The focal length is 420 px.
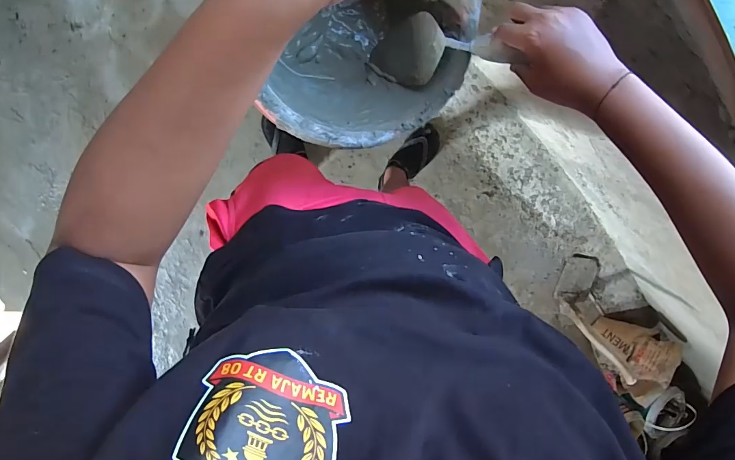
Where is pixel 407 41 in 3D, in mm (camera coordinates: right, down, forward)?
(52, -235, 489)

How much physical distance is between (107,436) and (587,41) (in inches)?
17.28

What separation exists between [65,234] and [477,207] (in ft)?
4.434

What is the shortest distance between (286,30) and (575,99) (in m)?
0.264

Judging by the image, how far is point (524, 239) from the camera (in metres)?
1.487

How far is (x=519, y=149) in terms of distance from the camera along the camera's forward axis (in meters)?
1.328

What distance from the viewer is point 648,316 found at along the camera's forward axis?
1.677 m

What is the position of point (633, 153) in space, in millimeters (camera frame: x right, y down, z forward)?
(229, -63, 305)

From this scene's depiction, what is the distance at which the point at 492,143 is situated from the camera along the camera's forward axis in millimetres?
1325

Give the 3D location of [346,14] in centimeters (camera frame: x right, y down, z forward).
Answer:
(-2.8, -30.8, 54.8)

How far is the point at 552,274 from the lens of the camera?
1553 mm

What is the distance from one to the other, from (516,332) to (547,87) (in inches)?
8.66

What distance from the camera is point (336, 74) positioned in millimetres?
550

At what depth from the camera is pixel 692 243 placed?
27.6 cm

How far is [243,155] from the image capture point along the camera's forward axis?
1274 millimetres

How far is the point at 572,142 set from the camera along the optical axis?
1046 mm
